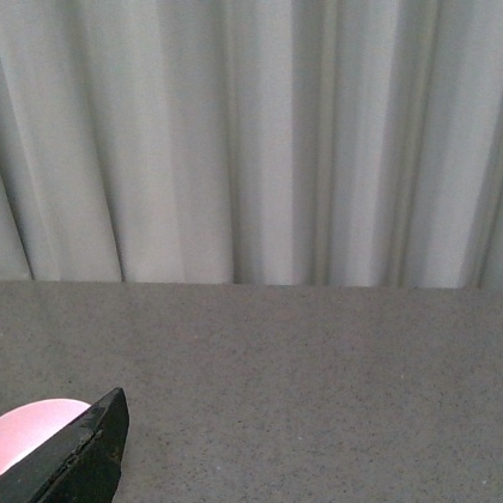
From the fingertips, how would one move along the gripper's axes to arrive at the plate at column 25, row 428?
24.2cm left / 26.2cm down / 24.4cm forward
